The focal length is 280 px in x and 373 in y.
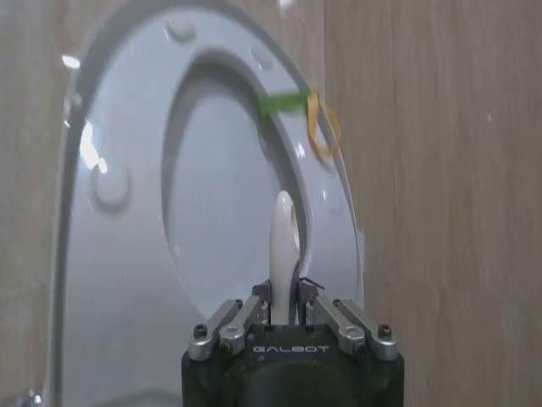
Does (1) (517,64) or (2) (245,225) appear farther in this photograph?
(1) (517,64)

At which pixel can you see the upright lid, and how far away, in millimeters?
[111, 280], 257 millimeters

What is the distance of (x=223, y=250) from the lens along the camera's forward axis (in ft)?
1.29

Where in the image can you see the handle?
(283, 255)

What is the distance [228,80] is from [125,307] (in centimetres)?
30.4

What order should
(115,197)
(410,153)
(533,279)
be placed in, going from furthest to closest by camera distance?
(410,153), (533,279), (115,197)

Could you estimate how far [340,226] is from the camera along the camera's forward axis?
1.376 ft

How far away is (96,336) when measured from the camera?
0.25 m

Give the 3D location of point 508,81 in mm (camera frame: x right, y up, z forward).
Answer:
(446, 173, 509)

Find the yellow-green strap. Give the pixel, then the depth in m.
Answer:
(296, 106), 0.455 m

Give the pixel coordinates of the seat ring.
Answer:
(182, 169)

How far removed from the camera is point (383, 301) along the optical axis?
702mm

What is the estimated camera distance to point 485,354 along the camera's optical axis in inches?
20.05

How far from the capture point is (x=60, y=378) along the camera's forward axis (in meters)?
0.23

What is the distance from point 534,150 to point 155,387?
2.101ft

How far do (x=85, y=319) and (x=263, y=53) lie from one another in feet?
1.28

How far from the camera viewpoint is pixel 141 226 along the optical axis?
0.28 m

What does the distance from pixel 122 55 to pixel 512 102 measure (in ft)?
2.15

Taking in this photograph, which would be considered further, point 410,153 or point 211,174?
point 410,153

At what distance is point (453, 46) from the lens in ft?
1.96

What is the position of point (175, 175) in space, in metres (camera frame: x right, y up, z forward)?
(-0.131, 0.030, 0.376)
